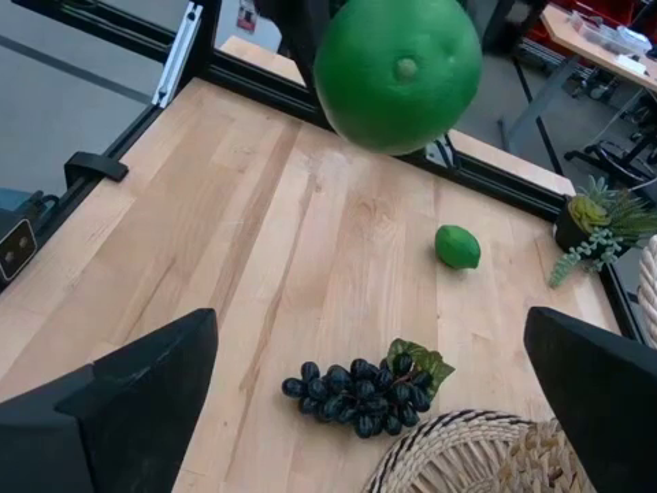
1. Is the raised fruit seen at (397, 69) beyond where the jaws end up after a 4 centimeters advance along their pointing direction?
yes
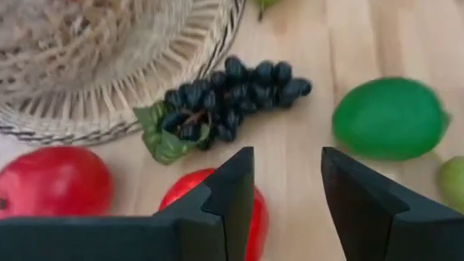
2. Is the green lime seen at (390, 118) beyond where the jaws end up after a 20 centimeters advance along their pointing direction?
no
